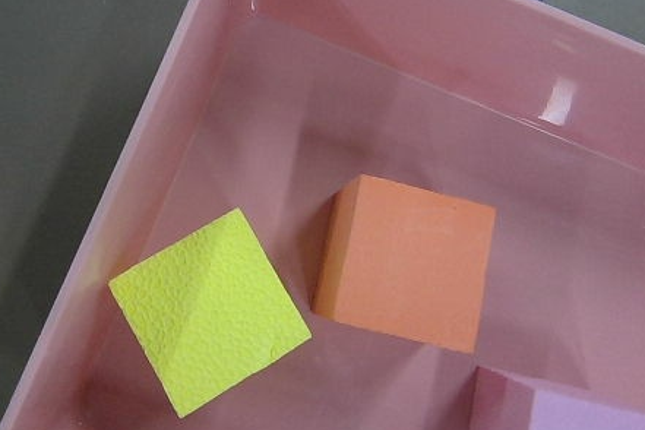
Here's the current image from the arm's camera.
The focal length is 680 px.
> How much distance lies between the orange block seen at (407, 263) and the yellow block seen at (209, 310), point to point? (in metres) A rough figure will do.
0.08
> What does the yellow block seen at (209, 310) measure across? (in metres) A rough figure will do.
0.06
